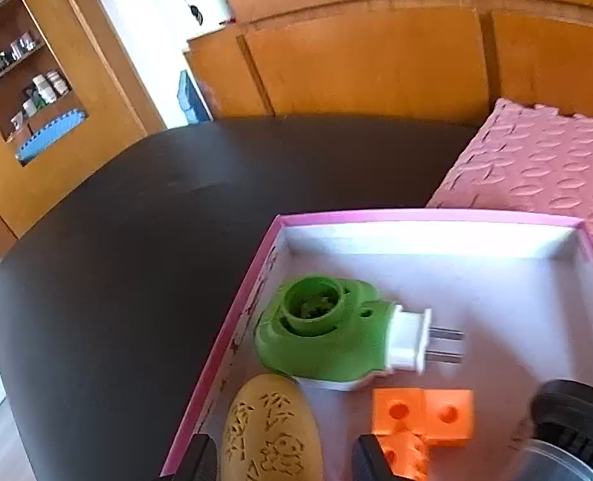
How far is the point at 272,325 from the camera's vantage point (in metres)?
0.169

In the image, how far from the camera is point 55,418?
266 mm

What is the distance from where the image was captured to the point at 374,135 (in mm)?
471

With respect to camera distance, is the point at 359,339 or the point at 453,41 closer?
the point at 359,339

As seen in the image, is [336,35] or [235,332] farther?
[336,35]

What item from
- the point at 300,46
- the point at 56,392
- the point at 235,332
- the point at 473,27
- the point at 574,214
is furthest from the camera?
the point at 300,46

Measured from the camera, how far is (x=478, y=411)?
14.5cm

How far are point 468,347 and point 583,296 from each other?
0.251 ft

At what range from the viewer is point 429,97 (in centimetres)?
47.7

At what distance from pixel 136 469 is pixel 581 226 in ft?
1.005

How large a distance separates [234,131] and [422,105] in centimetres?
31.3

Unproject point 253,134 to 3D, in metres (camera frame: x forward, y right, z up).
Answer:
(0.600, -0.064, 0.168)

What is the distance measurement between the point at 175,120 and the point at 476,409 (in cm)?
192.1

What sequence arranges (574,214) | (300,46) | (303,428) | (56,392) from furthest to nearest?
(300,46) > (56,392) > (574,214) > (303,428)

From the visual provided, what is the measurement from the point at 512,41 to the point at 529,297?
1.090 ft

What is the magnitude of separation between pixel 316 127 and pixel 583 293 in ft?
1.421

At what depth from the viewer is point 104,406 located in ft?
0.836

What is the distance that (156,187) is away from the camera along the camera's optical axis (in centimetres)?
56.6

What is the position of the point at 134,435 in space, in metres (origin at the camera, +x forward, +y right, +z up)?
(0.224, -0.111, -0.126)

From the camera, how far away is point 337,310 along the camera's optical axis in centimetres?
16.0

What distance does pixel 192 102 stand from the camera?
0.855 metres

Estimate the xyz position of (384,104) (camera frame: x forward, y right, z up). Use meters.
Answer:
(0.528, 0.122, 0.198)

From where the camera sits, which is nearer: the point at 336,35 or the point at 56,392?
the point at 56,392
